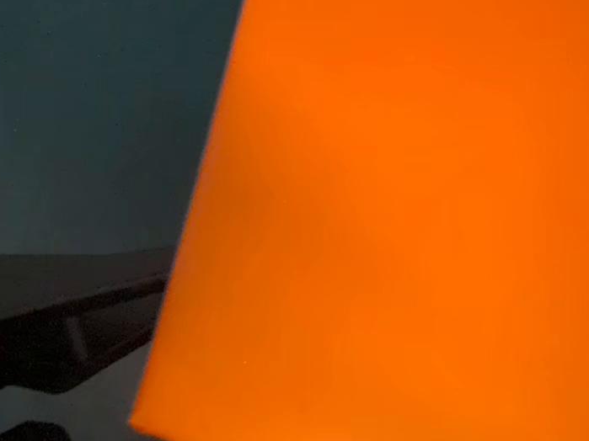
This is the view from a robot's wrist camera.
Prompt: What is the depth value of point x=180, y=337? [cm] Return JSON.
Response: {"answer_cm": 9.6}

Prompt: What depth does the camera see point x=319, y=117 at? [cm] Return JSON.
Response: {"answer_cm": 8.9}

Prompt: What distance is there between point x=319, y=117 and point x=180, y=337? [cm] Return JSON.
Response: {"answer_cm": 4.1}

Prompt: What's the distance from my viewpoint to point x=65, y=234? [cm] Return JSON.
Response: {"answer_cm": 25.6}

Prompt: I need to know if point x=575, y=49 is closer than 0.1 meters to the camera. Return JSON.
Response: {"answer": true}

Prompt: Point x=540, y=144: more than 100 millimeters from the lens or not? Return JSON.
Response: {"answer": false}

